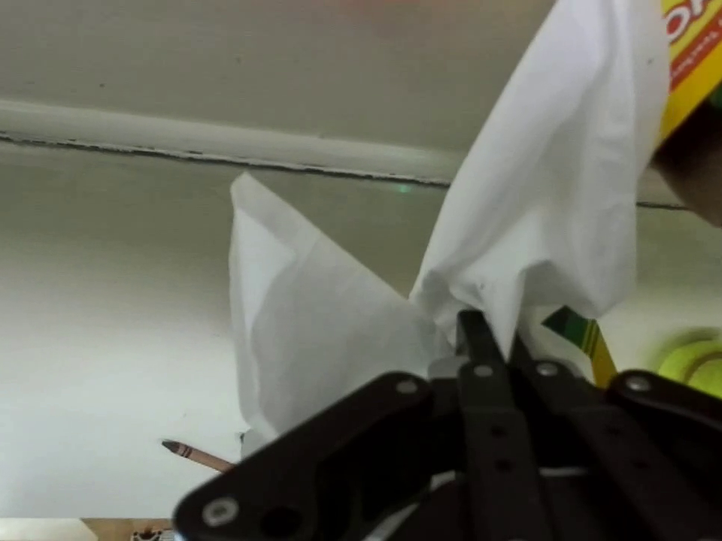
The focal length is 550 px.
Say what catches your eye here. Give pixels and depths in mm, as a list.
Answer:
- panel [128, 45]: 214 mm
- crumpled white napkin [549, 172]: 144 mm

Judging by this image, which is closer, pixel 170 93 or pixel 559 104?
pixel 559 104

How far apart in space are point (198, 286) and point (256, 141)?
101 millimetres

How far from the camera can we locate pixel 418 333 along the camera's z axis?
0.172 m

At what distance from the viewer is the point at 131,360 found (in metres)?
0.355

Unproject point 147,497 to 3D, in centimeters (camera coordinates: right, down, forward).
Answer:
(-19.0, 20.4, 50.2)

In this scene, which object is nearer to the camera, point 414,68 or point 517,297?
point 517,297

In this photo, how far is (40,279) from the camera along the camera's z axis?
0.302m

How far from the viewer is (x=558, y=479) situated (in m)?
0.093

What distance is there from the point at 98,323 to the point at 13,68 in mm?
155

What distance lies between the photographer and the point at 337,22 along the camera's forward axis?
0.207m

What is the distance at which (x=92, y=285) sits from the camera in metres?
0.305

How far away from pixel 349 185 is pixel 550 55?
0.132 meters

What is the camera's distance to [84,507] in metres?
0.515

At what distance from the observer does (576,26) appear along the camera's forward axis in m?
0.135

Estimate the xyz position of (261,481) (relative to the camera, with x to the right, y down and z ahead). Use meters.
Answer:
(-0.017, 0.035, 0.093)

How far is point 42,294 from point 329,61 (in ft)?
0.687

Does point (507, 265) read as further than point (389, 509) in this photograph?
Yes
